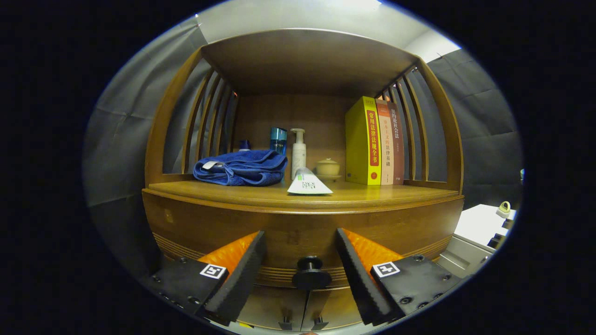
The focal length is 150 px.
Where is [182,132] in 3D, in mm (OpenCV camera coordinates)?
(-760, -298, 714)

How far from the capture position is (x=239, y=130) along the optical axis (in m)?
0.52

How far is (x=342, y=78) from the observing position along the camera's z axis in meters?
0.39

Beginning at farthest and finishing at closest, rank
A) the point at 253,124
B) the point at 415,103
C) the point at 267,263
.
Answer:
the point at 253,124, the point at 415,103, the point at 267,263

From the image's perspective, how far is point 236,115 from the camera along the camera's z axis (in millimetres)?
511

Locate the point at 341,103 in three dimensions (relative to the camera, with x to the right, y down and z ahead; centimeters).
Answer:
(15.4, -31.6, 52.6)

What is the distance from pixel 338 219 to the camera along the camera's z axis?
152 mm

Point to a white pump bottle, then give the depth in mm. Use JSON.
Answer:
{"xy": [298, 154], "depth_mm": 474}

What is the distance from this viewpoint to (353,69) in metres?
0.33

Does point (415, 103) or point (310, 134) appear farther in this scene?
point (310, 134)

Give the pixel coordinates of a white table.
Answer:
(482, 223)

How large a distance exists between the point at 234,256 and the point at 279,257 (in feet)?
0.23

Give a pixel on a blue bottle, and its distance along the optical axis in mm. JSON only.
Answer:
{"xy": [278, 139], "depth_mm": 456}

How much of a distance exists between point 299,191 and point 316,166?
0.28 meters

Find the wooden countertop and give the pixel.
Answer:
(382,195)

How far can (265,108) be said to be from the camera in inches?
20.52

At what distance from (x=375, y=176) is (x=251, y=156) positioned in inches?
11.88

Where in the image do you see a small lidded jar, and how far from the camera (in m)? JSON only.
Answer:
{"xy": [328, 167], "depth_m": 0.446}

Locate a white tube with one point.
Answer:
(308, 182)

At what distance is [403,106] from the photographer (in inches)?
12.88

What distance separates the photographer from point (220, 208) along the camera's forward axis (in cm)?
14.9

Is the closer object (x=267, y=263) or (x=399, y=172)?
(x=267, y=263)

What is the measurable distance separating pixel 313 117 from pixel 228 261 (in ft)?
1.80
